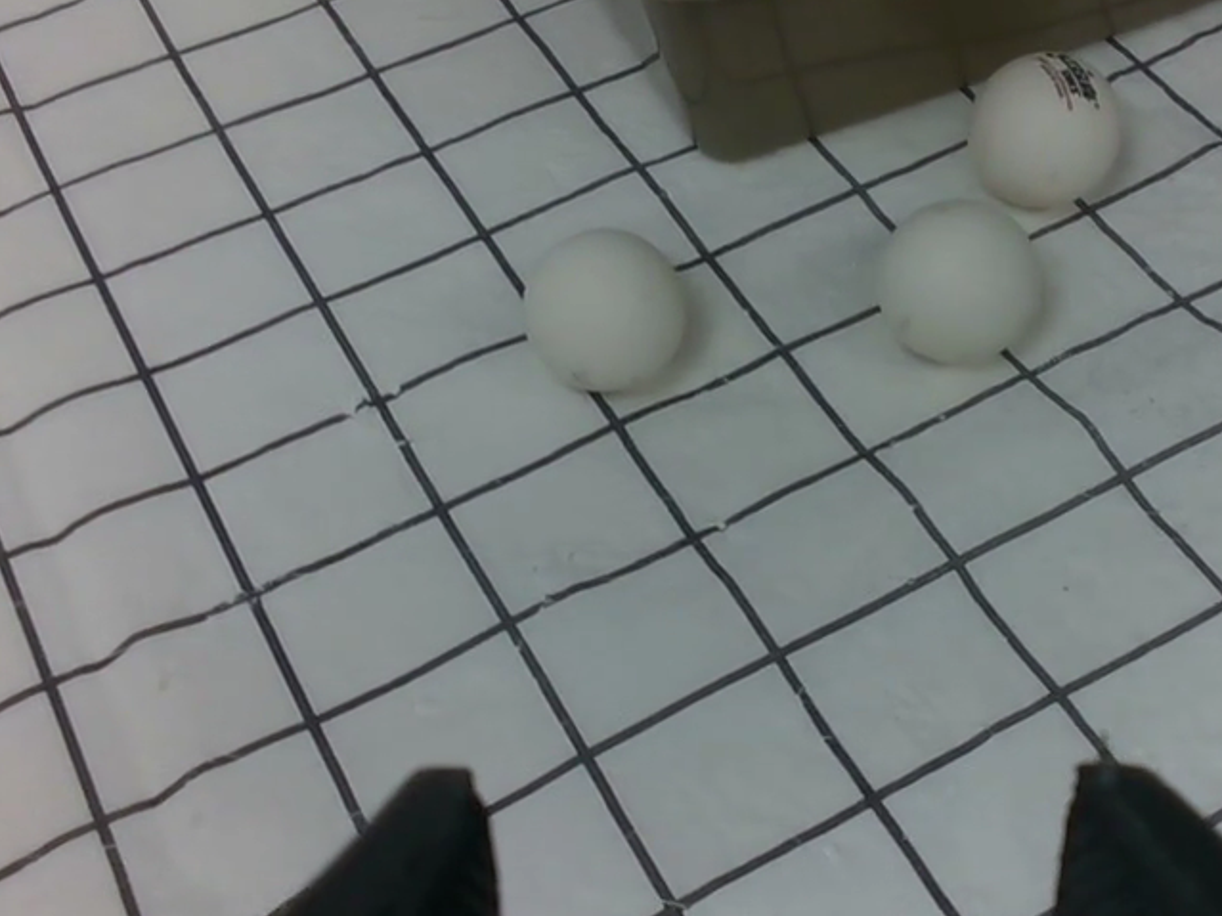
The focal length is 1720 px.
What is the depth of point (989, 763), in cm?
37.0
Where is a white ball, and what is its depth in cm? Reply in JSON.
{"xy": [605, 295], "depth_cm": 41.4}
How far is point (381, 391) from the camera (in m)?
0.439
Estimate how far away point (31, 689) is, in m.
0.389
